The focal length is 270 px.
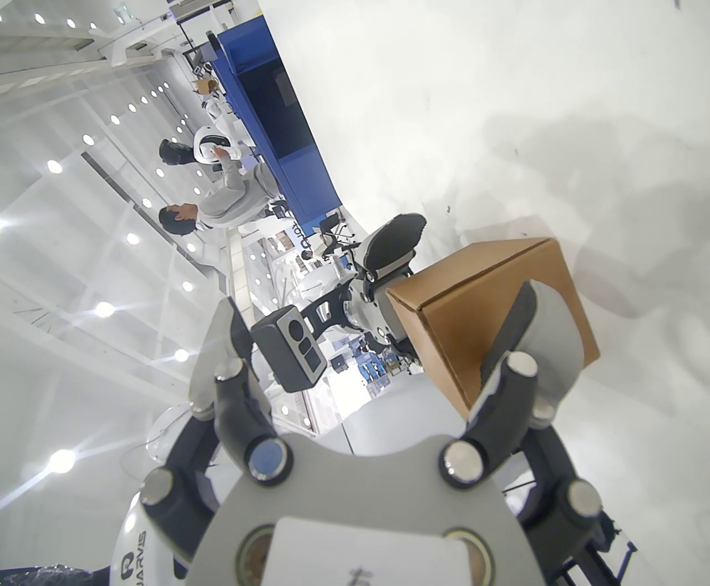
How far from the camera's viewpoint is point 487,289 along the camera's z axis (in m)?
0.136

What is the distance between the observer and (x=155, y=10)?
161.98 inches

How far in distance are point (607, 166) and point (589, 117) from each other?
0.064ft

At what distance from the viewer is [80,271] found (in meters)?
3.446

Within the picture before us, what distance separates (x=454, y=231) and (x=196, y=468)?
0.221 metres

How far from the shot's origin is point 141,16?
4136 mm

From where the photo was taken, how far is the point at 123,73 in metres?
4.747

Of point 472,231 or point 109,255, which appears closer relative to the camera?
point 472,231

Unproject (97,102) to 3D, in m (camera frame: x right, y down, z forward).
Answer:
(-5.116, -3.360, 4.470)

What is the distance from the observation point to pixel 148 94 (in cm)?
511.0

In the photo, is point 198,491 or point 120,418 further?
point 120,418

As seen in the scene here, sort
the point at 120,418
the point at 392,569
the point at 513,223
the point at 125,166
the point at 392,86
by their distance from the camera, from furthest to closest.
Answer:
1. the point at 125,166
2. the point at 120,418
3. the point at 392,86
4. the point at 513,223
5. the point at 392,569

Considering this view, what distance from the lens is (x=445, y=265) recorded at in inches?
7.05

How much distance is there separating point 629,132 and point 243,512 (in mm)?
154

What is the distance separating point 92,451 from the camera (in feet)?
8.915

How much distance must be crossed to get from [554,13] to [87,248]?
18.301 feet

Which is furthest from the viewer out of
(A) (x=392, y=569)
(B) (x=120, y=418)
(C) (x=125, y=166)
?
(C) (x=125, y=166)

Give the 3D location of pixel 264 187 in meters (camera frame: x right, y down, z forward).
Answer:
(-0.651, -0.601, 1.720)

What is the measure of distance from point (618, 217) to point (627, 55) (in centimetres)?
5.7

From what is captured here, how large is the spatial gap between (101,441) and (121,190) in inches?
170.57

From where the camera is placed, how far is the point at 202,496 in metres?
0.063

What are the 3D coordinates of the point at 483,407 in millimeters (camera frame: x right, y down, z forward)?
(31, 33, 67)
